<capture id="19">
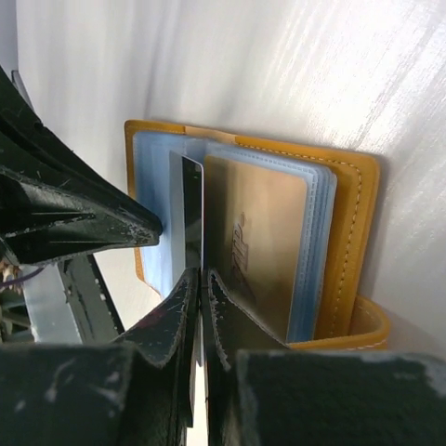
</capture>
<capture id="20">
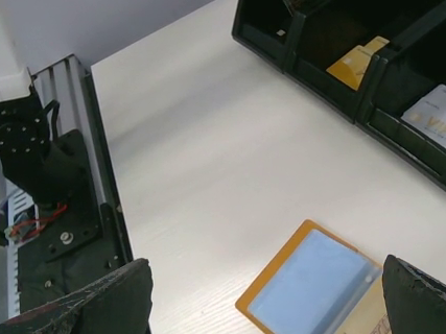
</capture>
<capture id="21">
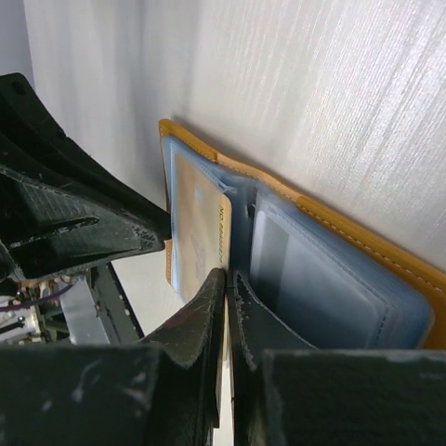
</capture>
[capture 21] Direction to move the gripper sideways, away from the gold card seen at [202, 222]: right.
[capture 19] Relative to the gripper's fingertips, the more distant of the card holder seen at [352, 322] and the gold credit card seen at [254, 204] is the card holder.
